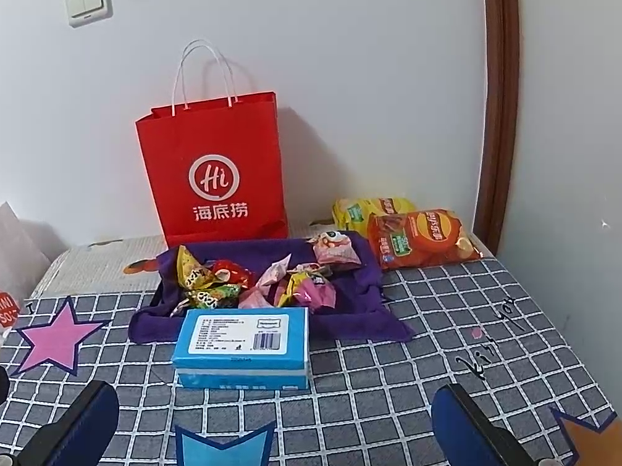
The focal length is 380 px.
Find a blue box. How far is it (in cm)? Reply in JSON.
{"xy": [225, 349], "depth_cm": 42.2}
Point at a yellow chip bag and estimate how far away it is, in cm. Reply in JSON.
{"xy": [352, 215], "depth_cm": 67.9}
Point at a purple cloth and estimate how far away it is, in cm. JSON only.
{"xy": [359, 315], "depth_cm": 47.9}
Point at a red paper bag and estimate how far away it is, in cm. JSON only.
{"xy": [211, 157], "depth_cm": 58.5}
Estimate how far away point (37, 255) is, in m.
0.722
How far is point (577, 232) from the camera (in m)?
0.513
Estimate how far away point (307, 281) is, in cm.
49.9
